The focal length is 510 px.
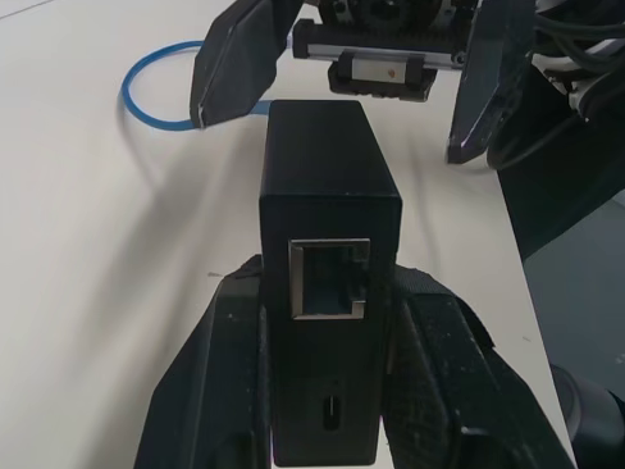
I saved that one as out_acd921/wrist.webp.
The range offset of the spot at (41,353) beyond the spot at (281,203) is 0.09 meters.
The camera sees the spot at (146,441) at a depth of 0.06 meters.
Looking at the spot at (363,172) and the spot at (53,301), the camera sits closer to the spot at (363,172).
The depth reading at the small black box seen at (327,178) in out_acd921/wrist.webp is 0.08 meters.
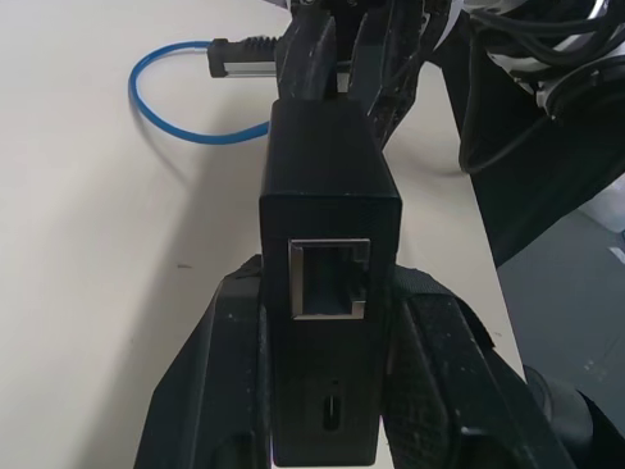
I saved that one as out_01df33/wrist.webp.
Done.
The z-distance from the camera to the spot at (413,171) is 0.36 meters.
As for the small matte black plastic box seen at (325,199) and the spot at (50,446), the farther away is the spot at (50,446).
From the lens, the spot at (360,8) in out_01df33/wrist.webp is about 0.15 meters away.
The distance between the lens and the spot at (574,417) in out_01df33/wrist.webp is 0.38 meters.
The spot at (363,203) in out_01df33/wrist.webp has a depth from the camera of 0.07 meters.
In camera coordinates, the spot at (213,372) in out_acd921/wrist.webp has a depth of 0.06 meters.
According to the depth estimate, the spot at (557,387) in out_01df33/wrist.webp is 0.37 meters from the camera.
